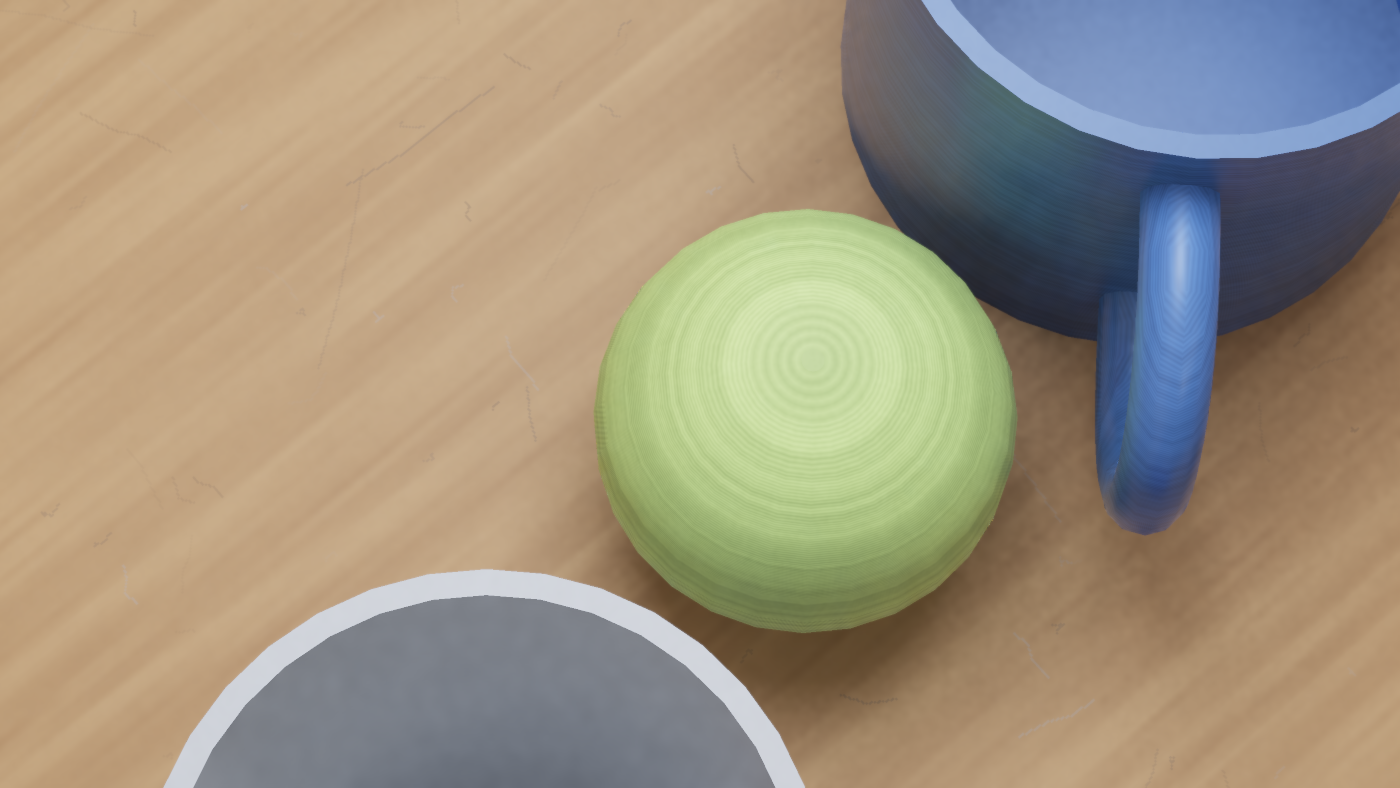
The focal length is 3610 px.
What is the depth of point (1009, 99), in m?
0.431
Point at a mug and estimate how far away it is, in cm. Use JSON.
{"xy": [1114, 185], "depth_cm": 44.0}
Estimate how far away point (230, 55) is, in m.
0.509
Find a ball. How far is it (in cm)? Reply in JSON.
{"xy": [805, 421], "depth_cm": 43.9}
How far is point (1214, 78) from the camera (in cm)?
50.6
